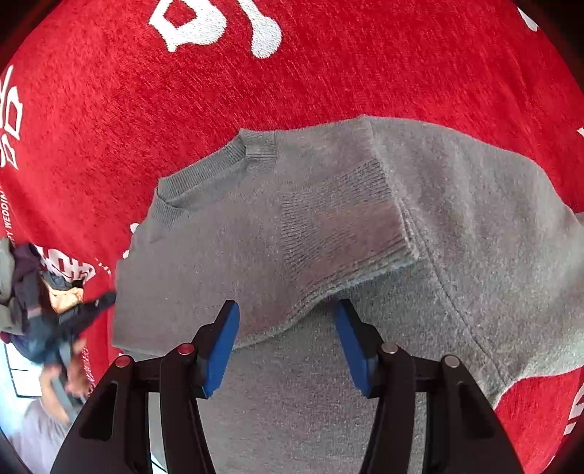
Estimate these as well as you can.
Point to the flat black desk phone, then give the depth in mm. I can't see the flat black desk phone here.
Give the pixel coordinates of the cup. I don't see the cup anywhere in the frame.
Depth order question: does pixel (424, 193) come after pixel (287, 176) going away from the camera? no
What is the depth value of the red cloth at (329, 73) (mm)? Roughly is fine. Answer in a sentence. In camera coordinates, the red cloth at (329, 73) has a depth of 136 millimeters.
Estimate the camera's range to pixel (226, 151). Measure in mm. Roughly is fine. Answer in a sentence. In this image, the depth of pixel (226, 151) is roughly 186 millimeters.
